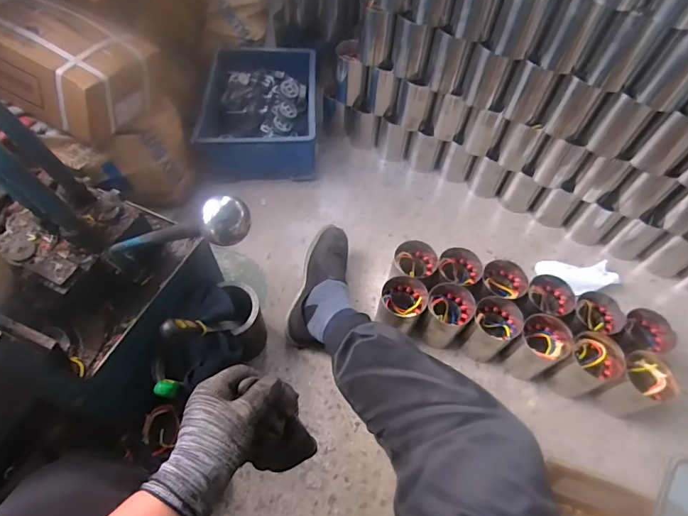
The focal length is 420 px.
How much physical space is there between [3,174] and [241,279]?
52.0 cm

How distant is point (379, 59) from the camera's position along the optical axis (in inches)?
38.44

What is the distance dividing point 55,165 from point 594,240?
1119mm

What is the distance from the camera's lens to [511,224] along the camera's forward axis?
3.568 feet

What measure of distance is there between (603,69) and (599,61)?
1.7cm

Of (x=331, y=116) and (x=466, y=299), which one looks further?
(x=331, y=116)

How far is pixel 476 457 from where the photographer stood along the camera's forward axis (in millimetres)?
450

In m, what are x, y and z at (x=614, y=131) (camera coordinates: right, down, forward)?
(0.526, -0.246, 0.824)

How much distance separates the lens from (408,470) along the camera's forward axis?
50.1cm

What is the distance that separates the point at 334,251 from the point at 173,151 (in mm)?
455

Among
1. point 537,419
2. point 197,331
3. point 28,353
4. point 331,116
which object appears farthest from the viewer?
point 331,116

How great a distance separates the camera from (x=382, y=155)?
1170mm

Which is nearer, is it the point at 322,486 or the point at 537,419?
the point at 322,486

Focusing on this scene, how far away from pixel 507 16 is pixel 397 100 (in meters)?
0.31

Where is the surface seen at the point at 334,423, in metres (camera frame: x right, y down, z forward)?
(-0.020, 0.321, 0.811)

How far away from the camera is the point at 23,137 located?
1.731ft

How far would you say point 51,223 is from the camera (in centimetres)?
55.7

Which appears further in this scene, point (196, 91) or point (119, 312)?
point (196, 91)

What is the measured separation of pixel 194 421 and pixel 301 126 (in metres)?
0.89

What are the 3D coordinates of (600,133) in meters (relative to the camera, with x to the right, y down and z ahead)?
(0.509, -0.247, 0.842)

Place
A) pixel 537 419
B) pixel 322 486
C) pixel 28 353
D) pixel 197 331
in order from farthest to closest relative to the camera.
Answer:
1. pixel 537 419
2. pixel 322 486
3. pixel 197 331
4. pixel 28 353

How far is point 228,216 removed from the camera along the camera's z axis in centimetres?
22.9

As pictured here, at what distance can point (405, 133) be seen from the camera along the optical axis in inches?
42.84
